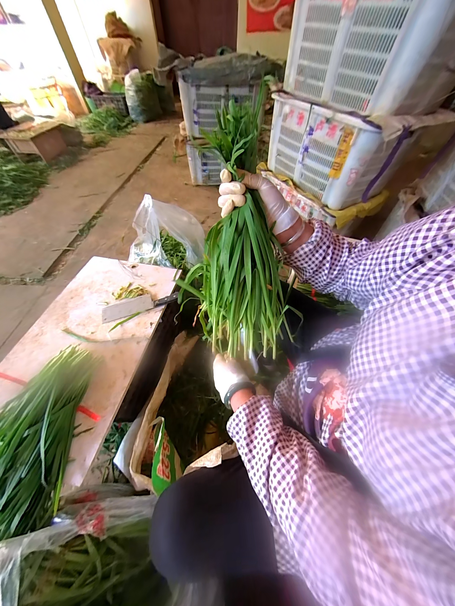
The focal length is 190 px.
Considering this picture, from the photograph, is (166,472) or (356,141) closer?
(166,472)

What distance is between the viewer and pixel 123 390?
0.541m

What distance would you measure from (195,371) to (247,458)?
0.586 meters

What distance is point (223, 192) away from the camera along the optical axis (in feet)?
1.051

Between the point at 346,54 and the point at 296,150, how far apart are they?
0.364 m

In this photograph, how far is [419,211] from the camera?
1.129 metres

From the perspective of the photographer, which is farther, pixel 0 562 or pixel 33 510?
pixel 33 510

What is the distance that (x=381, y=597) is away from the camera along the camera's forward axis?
15.5 centimetres

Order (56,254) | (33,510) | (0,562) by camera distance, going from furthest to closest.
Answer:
(56,254) → (33,510) → (0,562)

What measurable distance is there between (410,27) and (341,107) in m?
0.296

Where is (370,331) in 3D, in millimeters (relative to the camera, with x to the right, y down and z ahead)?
(192, 38, 259)

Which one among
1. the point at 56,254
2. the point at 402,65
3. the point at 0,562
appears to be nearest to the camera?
the point at 0,562

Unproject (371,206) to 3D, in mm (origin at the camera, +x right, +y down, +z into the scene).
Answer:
(836, -561, 1122)

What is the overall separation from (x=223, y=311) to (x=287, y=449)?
247 mm

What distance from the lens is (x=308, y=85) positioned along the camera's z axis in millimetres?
974

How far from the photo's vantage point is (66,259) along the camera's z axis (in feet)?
4.448

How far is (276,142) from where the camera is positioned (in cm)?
124.2

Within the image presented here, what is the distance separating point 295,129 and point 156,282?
1.133 metres

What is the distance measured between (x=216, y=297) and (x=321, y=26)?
144.9 centimetres

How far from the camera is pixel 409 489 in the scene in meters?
0.161

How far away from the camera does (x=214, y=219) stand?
172.8cm

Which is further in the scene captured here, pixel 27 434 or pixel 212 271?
pixel 27 434

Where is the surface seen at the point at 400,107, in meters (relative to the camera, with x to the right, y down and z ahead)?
(0.668, -0.756, 0.747)
